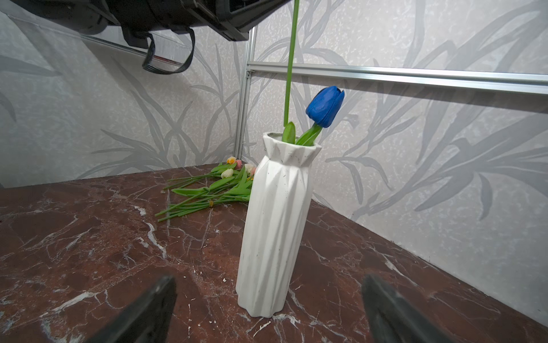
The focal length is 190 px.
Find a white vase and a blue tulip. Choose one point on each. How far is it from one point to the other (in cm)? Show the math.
White vase: pixel (278, 206), depth: about 22.3 cm
Blue tulip: pixel (324, 106), depth: about 21.2 cm
Offset across the image: about 11.6 cm
Depth offset = 22.3 - 21.2 = 1.1 cm
Total distance = sqrt(offset across the image^2 + depth offset^2) = sqrt(11.6^2 + 1.1^2) = 11.7 cm
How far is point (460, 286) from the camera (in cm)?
41.1
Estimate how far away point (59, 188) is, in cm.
47.6
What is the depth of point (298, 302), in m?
0.313
